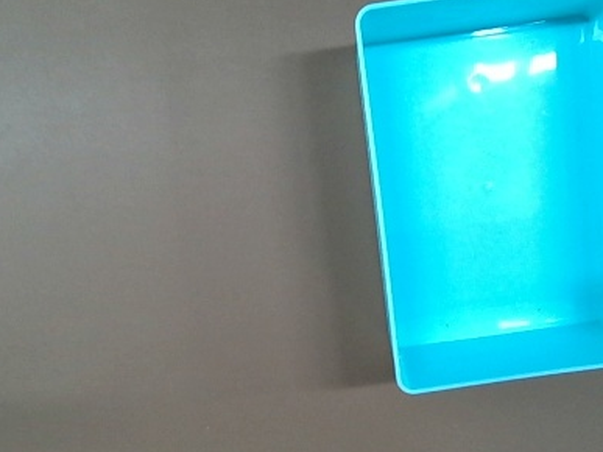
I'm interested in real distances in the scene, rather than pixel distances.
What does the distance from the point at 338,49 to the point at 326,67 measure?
21 millimetres

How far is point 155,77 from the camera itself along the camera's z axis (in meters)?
0.583

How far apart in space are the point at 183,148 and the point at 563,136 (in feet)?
1.206

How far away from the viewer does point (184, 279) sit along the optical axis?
60.0 centimetres

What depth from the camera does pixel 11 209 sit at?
594 mm

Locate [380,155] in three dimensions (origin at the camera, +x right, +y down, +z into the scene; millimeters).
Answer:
(77, -68, 590)

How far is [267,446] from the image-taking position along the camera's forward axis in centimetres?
61.7

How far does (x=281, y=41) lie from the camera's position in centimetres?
58.0

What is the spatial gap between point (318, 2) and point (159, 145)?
20.2 centimetres

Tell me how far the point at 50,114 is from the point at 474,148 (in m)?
0.410

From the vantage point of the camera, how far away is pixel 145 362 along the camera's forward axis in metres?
0.608

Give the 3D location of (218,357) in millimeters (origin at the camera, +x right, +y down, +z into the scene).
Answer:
(-84, 135, 608)

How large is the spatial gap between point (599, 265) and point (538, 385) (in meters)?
0.136

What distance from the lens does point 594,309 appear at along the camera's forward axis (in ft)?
1.979

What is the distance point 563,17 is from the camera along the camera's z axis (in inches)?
22.45

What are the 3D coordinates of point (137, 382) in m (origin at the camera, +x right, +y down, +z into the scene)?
(-0.169, 0.161, 0.610)

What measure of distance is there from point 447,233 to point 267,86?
0.226 m

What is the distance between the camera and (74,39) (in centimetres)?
57.9
